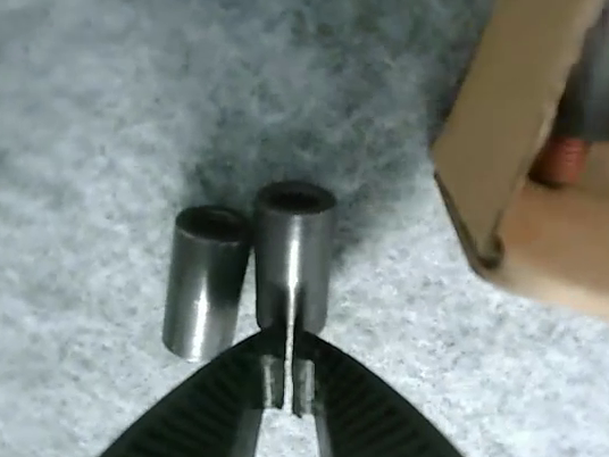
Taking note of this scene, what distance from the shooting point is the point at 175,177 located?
0.121 meters

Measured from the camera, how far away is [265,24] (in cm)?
10.6

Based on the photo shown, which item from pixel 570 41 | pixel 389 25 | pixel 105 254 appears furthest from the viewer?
pixel 105 254

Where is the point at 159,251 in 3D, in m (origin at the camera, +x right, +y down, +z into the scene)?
(-0.036, 0.006, 0.129)

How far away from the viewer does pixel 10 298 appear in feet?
0.455

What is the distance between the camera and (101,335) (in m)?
0.142

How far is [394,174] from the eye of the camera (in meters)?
0.116

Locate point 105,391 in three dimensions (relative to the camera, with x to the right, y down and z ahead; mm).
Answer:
(-58, 47, 150)

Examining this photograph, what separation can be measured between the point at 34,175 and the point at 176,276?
0.042m

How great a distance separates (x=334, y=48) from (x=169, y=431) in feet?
0.261

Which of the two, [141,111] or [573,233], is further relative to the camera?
[141,111]

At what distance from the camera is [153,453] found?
0.083m

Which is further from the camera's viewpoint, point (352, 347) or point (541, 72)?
point (352, 347)

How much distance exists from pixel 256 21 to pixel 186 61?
17 millimetres

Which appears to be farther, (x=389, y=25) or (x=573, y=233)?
(x=389, y=25)

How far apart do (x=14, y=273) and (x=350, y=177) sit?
9.0cm

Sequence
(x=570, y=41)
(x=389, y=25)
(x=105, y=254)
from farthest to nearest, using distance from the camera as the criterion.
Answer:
(x=105, y=254), (x=389, y=25), (x=570, y=41)

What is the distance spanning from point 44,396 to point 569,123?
15.4cm

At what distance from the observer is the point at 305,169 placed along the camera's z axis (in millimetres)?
117

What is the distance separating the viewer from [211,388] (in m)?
0.100

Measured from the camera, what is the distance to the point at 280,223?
0.108 m

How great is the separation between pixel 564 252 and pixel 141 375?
0.118 m

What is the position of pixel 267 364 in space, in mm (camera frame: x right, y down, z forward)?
(-8, 29, 108)
